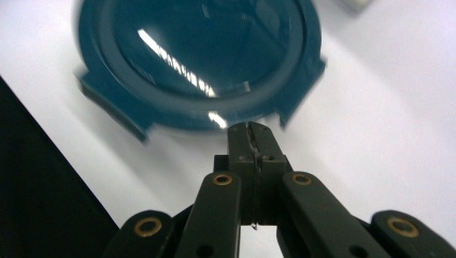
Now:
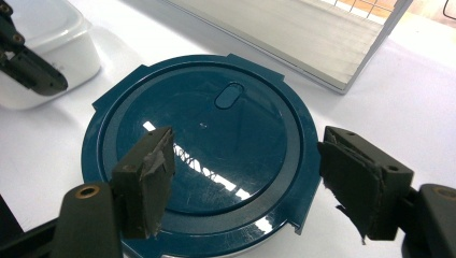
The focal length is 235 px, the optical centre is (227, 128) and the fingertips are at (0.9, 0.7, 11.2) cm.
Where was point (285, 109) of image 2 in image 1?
[297, 22]
